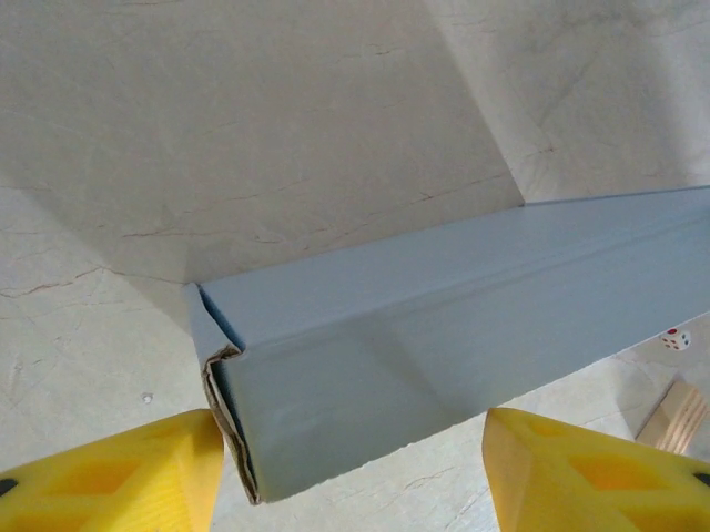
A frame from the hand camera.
distance camera the point at 637,242
[centimetres] Just the number. 12
What is the depth value of the point at 84,212 in centimetres? Just the number. 18
Depth estimate for the point at 17,53, please. [centimetres] Just the number. 17
Give the 3D distance separating the point at 191,483 and the point at 80,408. [centimetres] Just the number. 14
i need the depth for the point at 513,297
[centimetres] Just the number. 10
